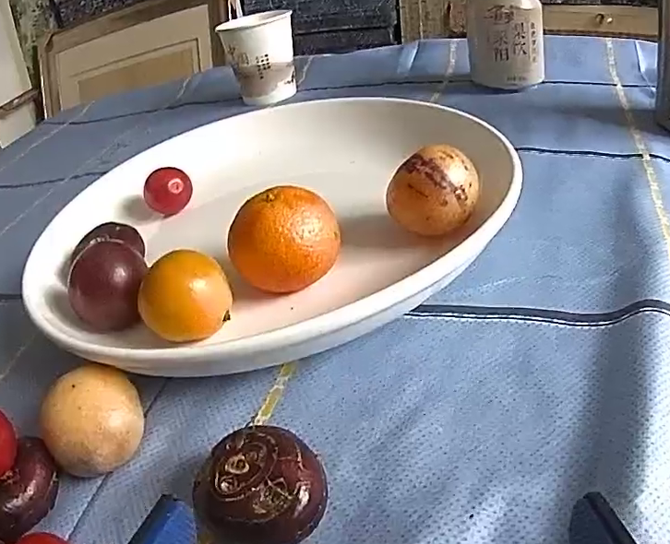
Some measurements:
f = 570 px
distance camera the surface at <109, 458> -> approximately 0.184 m
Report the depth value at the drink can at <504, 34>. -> approximately 0.424 m
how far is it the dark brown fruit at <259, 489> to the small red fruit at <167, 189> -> approximately 0.220 m
